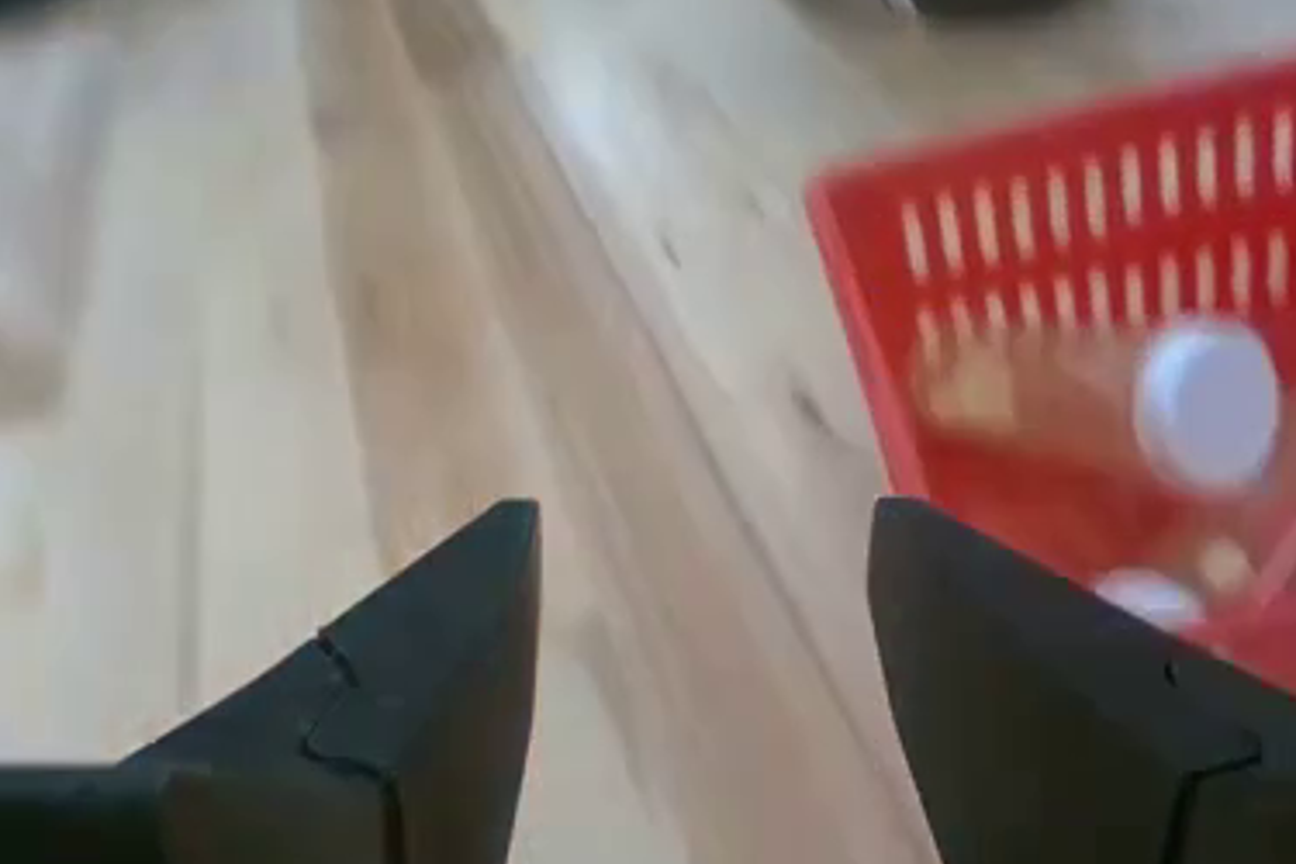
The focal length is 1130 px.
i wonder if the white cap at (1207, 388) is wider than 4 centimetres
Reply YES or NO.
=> NO
